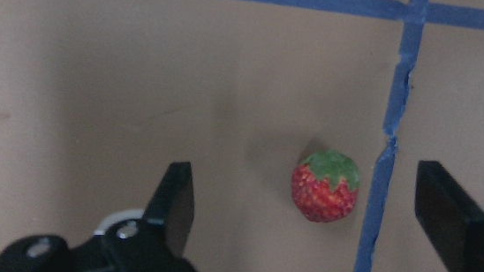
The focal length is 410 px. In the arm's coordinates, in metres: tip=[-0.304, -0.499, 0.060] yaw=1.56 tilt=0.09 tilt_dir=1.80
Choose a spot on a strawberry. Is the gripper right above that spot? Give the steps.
Strawberry: pixel (324, 178)
Where the gripper would land: (290, 139)
Gap right in the picture: about 0.013 m
Gap up in the picture: about -0.011 m
Picture right, in the arm's axes = (cos(yaw), sin(yaw)) = (cos(1.56), sin(1.56)) = (0.011, 1.000)
Picture up, in the arm's axes = (-sin(yaw), cos(yaw)) = (-1.000, 0.011)
Move = gap right * picture right + gap up * picture up = 0.013 * (0.011, 1.000) + (-0.011) * (-1.000, 0.011) = (0.011, 0.013) m
Goal = tip + move = (-0.304, -0.499) + (0.011, 0.013) = (-0.293, -0.486) m
Length of the move = sqrt(0.011^2 + 0.013^2) = 0.017 m
Lined up (within 0.02 m)? 0.017 < 0.02, so yes
